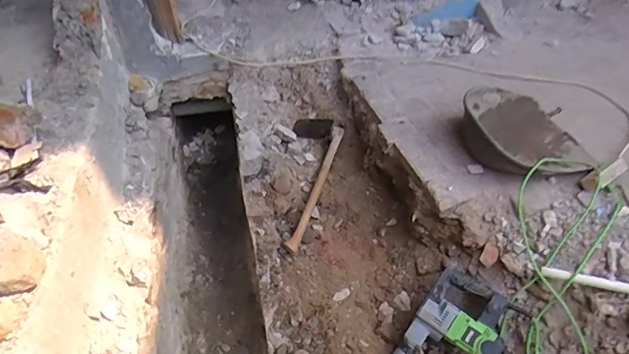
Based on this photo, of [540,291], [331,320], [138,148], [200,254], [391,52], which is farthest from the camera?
[391,52]

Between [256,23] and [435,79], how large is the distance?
0.995 metres

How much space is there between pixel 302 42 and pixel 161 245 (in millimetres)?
1183

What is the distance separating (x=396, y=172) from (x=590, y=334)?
0.740m

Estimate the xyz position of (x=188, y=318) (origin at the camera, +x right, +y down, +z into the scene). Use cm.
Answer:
(-45.7, 51.1, 155.1)

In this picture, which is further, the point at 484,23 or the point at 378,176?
the point at 484,23

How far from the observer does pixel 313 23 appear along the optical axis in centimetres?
215.8

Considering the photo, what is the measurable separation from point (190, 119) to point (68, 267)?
4.773ft

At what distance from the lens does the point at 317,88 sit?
6.582 feet

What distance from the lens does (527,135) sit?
1.492 meters

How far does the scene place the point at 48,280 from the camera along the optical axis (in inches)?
33.71

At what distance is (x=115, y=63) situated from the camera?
1655mm

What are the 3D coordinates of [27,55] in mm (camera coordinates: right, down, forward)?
(-1057, -448, 1574)

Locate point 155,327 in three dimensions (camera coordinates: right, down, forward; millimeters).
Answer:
(-450, 425, 1210)

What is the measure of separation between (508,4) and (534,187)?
1387 mm

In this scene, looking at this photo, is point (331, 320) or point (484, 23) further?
point (484, 23)

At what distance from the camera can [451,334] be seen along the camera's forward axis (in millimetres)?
1233

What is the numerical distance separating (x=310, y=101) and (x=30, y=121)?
1144 millimetres

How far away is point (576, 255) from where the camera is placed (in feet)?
4.007

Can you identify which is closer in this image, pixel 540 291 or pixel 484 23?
pixel 540 291

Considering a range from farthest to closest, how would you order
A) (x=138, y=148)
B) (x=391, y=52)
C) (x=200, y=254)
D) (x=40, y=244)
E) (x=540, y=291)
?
(x=391, y=52), (x=200, y=254), (x=138, y=148), (x=540, y=291), (x=40, y=244)

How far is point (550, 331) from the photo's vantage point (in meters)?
1.203

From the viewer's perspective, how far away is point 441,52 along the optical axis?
6.814ft
